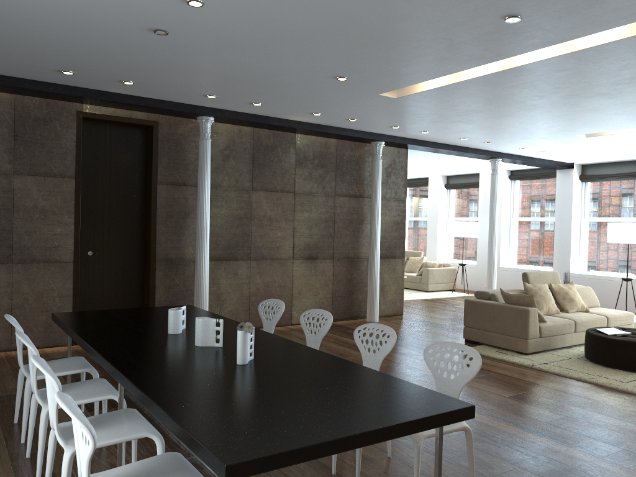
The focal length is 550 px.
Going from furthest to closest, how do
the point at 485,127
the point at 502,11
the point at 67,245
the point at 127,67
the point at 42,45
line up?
the point at 485,127
the point at 67,245
the point at 127,67
the point at 42,45
the point at 502,11

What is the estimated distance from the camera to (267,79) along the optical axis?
5645 millimetres

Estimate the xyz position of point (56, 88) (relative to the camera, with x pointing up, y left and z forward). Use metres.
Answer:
(1.64, 2.87, 6.03)

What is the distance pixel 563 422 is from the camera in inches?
172

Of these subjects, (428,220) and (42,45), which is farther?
(428,220)

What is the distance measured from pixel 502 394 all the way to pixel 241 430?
12.2ft

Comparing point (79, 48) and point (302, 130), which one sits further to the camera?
point (302, 130)

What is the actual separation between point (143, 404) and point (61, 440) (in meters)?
0.51

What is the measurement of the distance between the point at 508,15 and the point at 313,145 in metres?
4.86

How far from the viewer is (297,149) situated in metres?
8.30

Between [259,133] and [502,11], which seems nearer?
[502,11]

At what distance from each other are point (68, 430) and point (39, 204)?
4280 millimetres

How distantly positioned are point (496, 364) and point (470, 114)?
3.13 meters

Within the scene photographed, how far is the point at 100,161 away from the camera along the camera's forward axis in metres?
6.94

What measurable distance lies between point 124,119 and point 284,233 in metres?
2.74

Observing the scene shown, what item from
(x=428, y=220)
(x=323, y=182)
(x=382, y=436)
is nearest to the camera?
(x=382, y=436)

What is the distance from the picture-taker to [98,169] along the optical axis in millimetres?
6931

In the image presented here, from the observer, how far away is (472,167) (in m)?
12.8

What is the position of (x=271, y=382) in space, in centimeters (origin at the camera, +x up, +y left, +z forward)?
(-71, 23, 270)

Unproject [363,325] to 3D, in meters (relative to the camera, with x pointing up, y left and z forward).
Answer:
(-0.62, -0.33, 3.93)

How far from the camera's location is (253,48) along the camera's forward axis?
184 inches

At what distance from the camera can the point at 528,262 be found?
12940 millimetres

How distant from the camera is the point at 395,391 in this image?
2.60m
